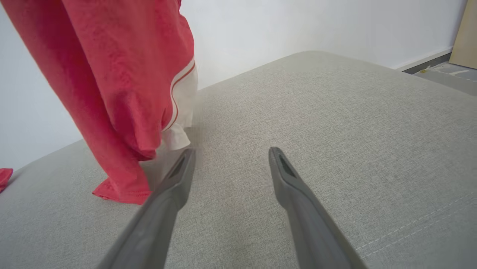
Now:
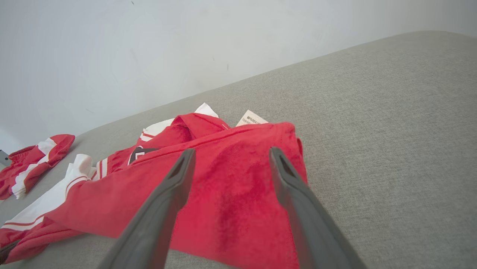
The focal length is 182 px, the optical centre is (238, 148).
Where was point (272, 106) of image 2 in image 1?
[192, 115]
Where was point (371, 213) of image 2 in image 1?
[243, 166]
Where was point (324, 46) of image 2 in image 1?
[242, 67]
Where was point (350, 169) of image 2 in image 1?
[234, 145]
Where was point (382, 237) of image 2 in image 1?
[247, 177]
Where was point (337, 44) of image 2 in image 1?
[251, 66]
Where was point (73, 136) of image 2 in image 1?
[11, 170]
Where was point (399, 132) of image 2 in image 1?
[264, 119]
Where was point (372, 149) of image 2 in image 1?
[248, 131]
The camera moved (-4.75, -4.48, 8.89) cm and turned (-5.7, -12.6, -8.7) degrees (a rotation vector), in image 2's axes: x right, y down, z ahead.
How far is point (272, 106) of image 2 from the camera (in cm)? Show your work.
Match in image 1: (192, 115)
Lens distortion: small
Corrected for the turn = (192, 115) rotated by (5.7, 12.6, 8.7) degrees = (239, 93)
Shift in x = 239 − 272 = -33 px
Pixels from centre = 239 − 238 = 1 px
Depth = (focal length × move right − pixels from centre × move ahead) ÷ shift = (182 × (-4.75) − 1 × 8.89) ÷ (-33) = (-864.5 − 8.89) ÷ (-33) = -873.39 ÷ (-33) = 26.5 cm
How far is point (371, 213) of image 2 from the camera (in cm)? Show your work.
Match in image 1: (243, 166)
Lens distortion: small
Corrected for the turn = (243, 166) rotated by (5.7, 12.6, 8.7) degrees = (282, 152)
Shift in x = 282 − 371 = -89 px
Pixels from centre = 282 − 238 = 44 px
Depth = (focal length × move right − pixels from centre × move ahead) ÷ shift = (182 × (-4.75) − 44 × 8.89) ÷ (-89) = (-864.5 − 391.16) ÷ (-89) = -1255.66 ÷ (-89) = 14.1 cm
